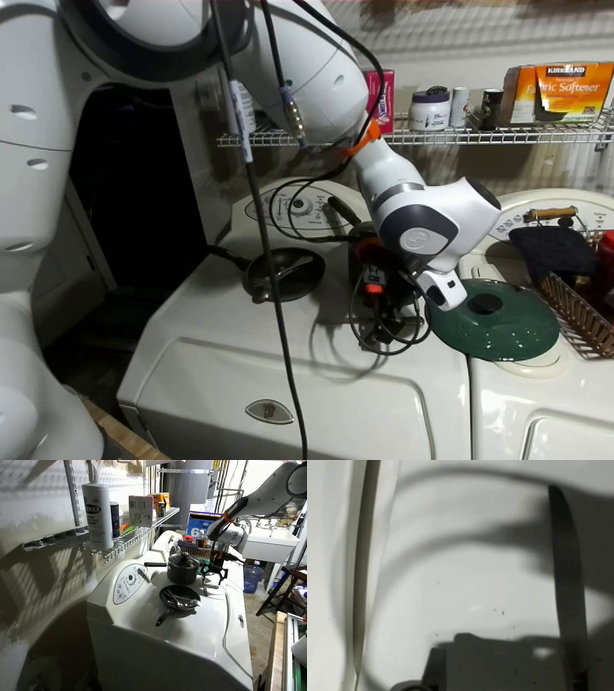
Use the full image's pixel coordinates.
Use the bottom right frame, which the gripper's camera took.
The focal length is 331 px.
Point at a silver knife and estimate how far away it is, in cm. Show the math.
Position in the image: (569, 579)
Endpoints: (556, 608), (585, 606)
Size in the image = √((585 - 556)² + (608 - 606)²) = 29 px
Actual size ≈ 1.7 cm
Depth = focal length · actual size / size in the image = 331 · 1.7 / 29 = 19.4 cm
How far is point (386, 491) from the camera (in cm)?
20.8
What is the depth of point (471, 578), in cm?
18.7
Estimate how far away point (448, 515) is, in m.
0.19
